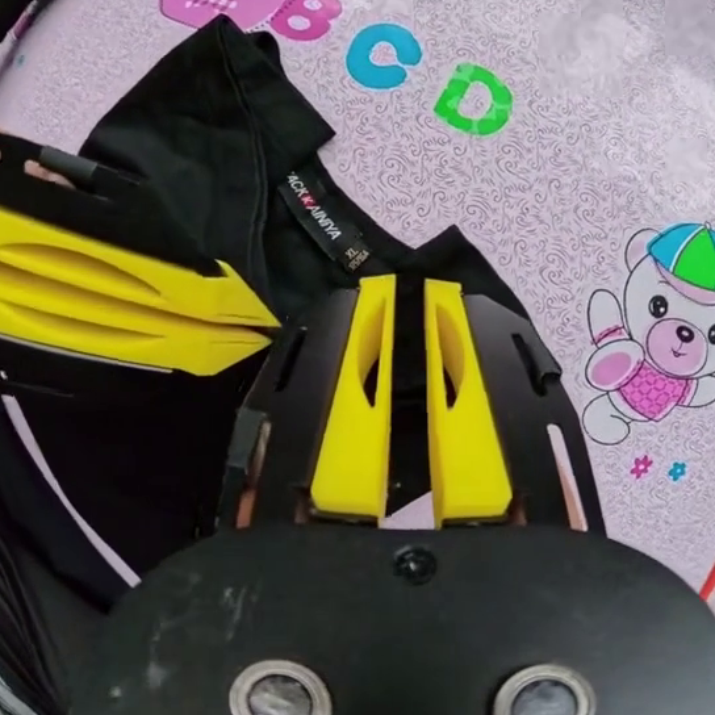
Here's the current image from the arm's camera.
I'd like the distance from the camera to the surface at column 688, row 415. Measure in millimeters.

192 millimeters

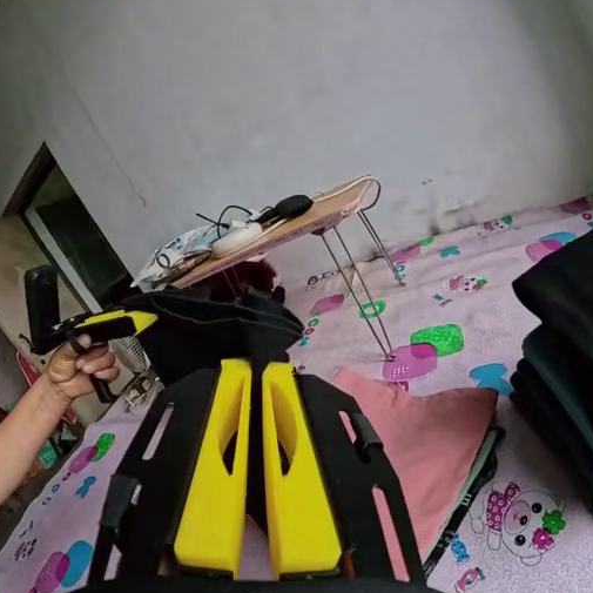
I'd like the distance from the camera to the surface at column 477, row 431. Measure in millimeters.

548 millimeters

